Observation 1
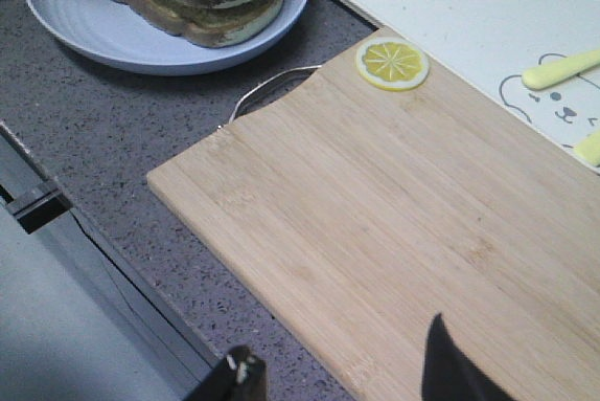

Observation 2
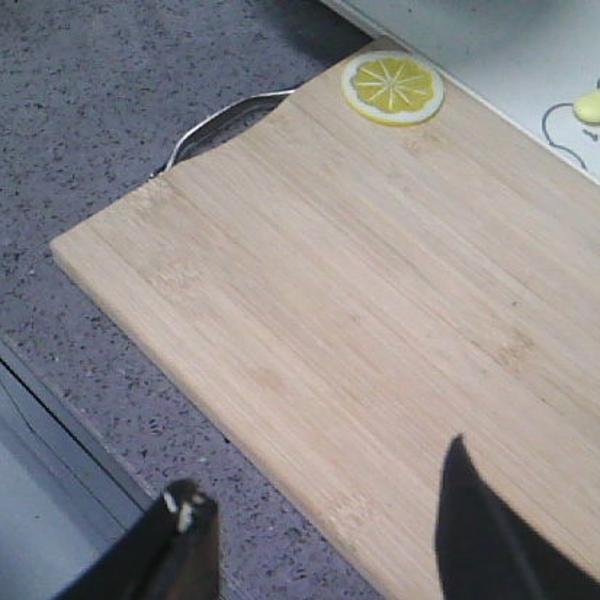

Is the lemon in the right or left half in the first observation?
right
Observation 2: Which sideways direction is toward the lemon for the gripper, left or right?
right
